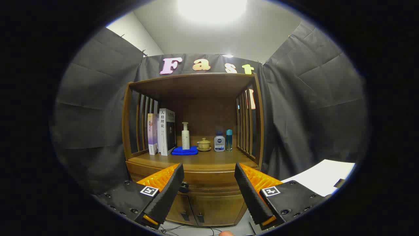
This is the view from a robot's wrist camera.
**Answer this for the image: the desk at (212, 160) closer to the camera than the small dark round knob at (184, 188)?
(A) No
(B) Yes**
A

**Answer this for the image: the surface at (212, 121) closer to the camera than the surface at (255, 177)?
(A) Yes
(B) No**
B

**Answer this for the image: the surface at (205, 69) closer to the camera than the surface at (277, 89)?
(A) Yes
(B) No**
B

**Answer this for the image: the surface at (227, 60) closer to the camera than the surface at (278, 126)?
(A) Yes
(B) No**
B

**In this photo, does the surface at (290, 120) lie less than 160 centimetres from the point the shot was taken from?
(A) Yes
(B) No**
A

